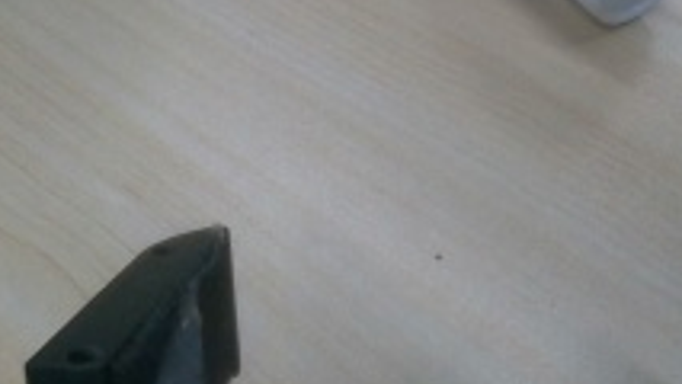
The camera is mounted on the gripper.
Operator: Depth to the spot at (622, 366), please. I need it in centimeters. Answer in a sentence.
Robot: Seen from the camera, the spot at (622, 366) lies at a depth of 12 cm.
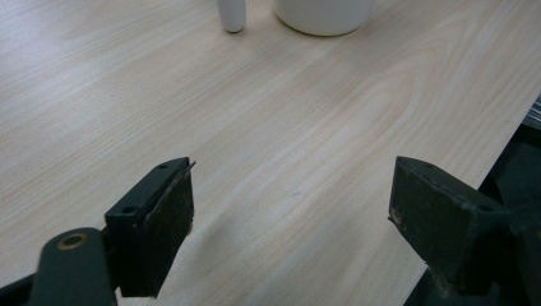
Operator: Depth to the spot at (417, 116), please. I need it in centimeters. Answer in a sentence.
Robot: Seen from the camera, the spot at (417, 116) lies at a depth of 15 cm.
